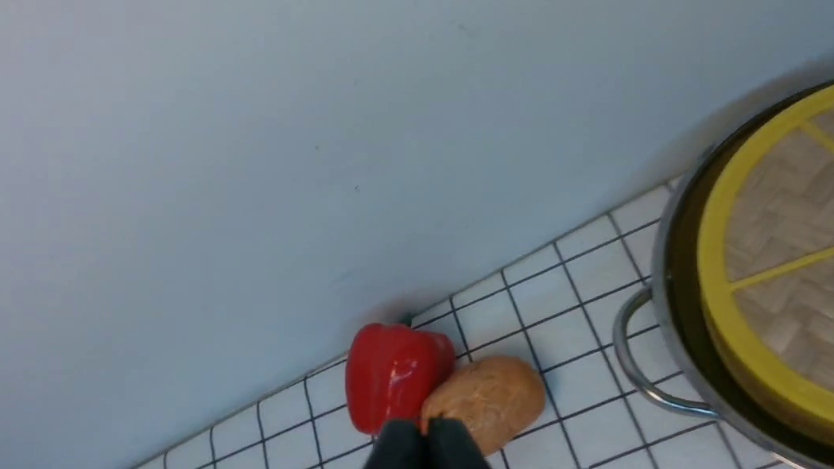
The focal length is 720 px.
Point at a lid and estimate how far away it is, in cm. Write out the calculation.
Location: (805, 233)
Opposite edges: (805, 98), (805, 415)
Apparent span = 415 - 98 = 317 px
Actual span ≈ 18.9 cm
Depth = focal length × actual span / apparent span = 720 × 18.9 / 317 = 42.9 cm
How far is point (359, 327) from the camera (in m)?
0.552
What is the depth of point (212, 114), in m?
0.351
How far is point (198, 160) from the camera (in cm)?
37.0
